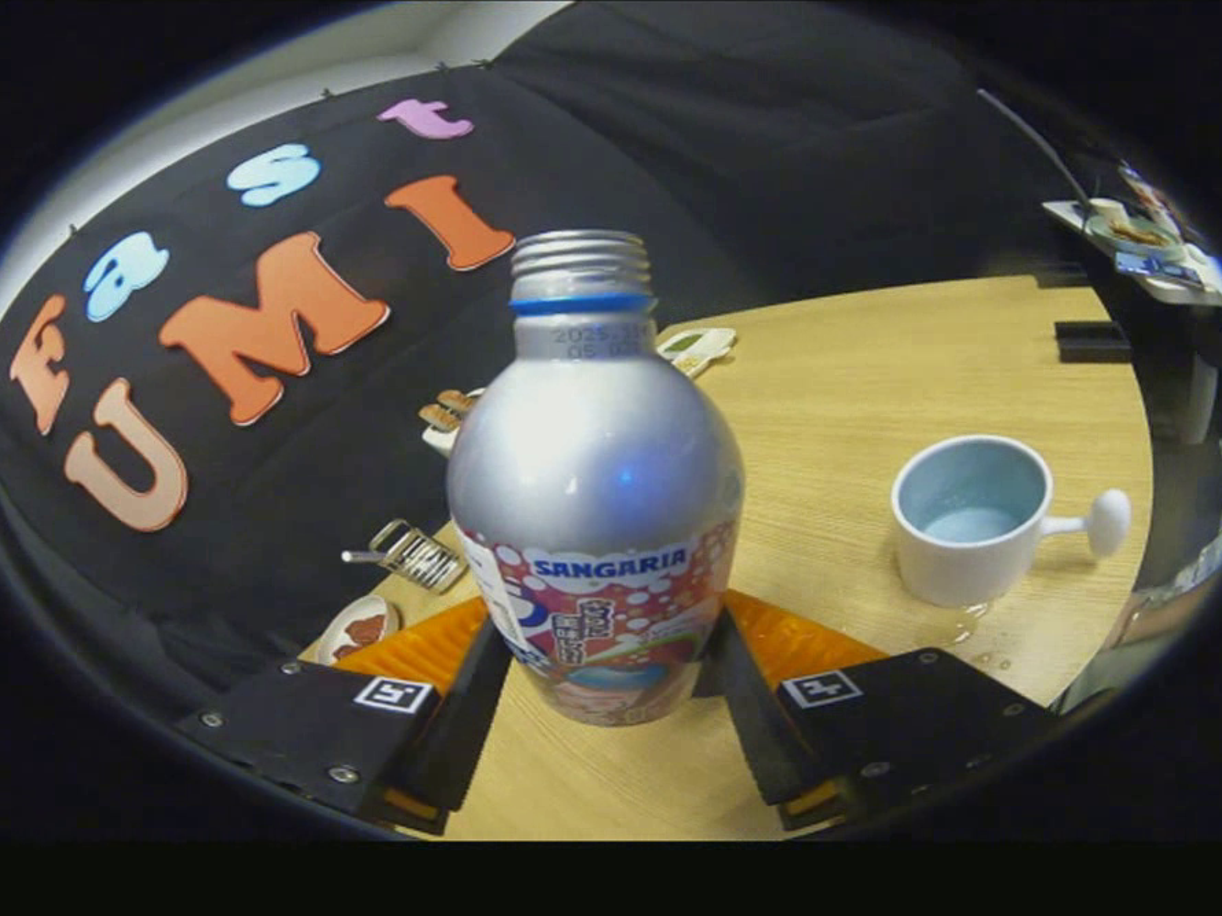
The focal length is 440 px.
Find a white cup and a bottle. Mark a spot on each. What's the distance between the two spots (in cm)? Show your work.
White cup: pixel (945, 492), depth: about 17.1 cm
Bottle: pixel (597, 453), depth: about 7.3 cm
Offset across the image: about 18.2 cm
Depth offset = 17.1 - 7.3 = 9.8 cm
Distance = sqrt(offset across the image^2 + depth offset^2) = sqrt(18.2^2 + 9.8^2) = 20.7 cm
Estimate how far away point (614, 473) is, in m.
0.072
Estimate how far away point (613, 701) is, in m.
0.099
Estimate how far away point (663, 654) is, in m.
0.091
